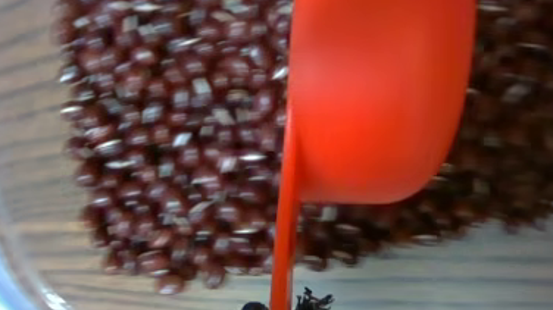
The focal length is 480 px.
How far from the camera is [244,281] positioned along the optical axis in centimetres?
17.9

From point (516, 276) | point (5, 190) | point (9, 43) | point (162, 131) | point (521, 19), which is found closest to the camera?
point (521, 19)

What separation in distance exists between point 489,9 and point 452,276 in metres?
0.089

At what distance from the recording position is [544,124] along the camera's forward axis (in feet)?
0.359

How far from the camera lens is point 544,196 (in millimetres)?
111

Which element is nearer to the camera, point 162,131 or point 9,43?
point 162,131

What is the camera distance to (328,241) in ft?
0.415

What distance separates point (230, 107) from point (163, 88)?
0.019 meters

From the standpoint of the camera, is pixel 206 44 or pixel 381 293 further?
pixel 381 293

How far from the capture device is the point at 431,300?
16.1 centimetres

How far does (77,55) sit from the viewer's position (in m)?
0.129

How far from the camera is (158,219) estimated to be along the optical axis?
0.427 feet

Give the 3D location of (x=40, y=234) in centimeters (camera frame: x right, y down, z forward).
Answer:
(-9.7, 3.3, 20.0)

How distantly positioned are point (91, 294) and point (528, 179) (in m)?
0.172

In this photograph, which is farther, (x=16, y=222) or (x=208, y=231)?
(x=16, y=222)

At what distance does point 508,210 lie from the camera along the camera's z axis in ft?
0.379

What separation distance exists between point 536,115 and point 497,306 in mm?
76

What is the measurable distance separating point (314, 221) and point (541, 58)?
67 millimetres

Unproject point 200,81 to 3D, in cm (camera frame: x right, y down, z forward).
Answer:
(-1.9, -1.9, 12.3)

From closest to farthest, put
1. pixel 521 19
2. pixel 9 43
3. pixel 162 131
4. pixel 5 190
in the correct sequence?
pixel 521 19 < pixel 162 131 < pixel 9 43 < pixel 5 190

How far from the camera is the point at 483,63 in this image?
111mm

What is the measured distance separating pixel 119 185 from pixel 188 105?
3.0 centimetres

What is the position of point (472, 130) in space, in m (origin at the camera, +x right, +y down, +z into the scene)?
(0.049, -0.006, 0.116)
